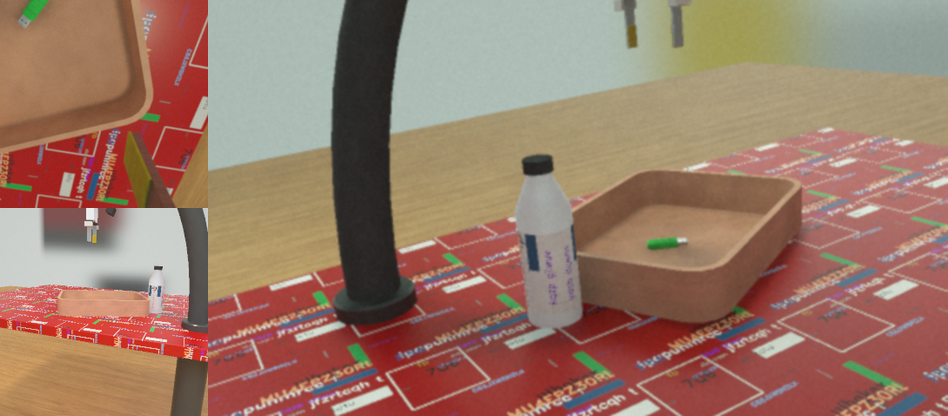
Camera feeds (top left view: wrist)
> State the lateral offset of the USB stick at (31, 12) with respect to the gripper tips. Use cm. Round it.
Left 3 cm.
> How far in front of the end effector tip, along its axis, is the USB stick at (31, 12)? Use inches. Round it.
9 in.
